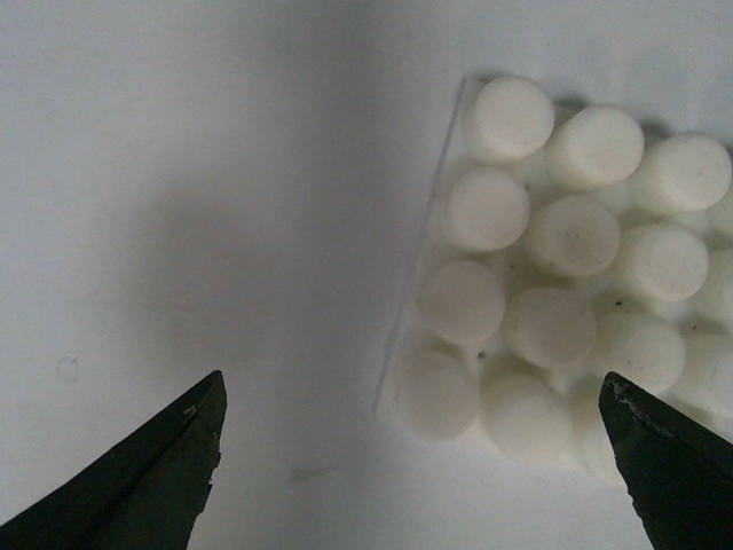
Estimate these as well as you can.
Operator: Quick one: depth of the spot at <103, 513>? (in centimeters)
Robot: About 6.1 cm.
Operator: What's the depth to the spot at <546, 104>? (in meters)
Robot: About 0.165 m.
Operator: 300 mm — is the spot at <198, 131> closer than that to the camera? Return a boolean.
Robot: True
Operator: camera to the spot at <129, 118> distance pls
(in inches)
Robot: About 6.7 in.
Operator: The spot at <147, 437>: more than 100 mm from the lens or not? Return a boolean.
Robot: False
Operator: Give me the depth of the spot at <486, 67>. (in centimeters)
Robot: About 17.9 cm.
